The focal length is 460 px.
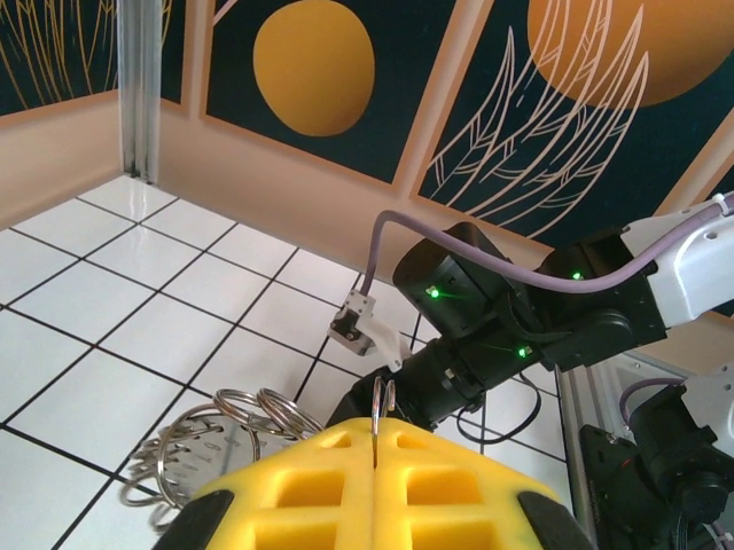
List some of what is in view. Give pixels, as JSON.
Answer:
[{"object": "thin wire ring", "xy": [376, 415]}]

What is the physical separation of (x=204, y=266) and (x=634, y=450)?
0.569 meters

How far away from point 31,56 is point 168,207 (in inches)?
9.05

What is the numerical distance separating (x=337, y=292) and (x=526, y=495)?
0.559 meters

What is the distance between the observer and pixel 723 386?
37.1cm

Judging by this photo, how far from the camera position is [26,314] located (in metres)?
0.446

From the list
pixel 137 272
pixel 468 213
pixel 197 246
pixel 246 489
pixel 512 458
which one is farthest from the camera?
pixel 468 213

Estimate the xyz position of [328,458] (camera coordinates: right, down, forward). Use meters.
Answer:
(-0.006, 0.029, 0.074)

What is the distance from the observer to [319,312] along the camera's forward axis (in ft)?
1.888

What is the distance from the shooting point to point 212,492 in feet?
0.211

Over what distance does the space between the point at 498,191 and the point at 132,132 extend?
0.574m

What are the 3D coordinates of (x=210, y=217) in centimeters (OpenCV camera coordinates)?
(-22.9, -9.0, 67.2)

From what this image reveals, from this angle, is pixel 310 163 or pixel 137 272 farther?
pixel 310 163

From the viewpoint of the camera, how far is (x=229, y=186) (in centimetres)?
75.1

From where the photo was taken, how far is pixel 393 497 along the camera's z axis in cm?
6.3

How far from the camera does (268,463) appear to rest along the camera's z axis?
0.072 m

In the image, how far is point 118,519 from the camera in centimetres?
33.0

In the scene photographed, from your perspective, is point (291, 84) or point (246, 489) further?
point (291, 84)
